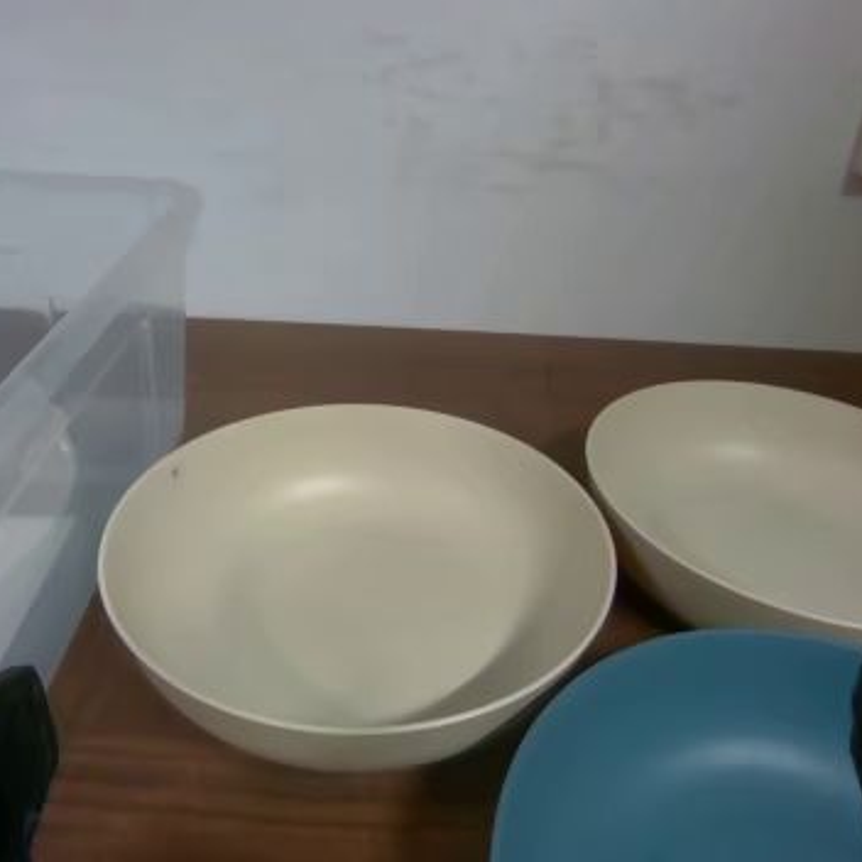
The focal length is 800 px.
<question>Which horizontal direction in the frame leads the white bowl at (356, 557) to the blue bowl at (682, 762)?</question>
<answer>Right</answer>
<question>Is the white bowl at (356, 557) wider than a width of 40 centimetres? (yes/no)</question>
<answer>No</answer>
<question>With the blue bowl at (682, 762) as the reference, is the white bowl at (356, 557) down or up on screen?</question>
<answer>Up</answer>
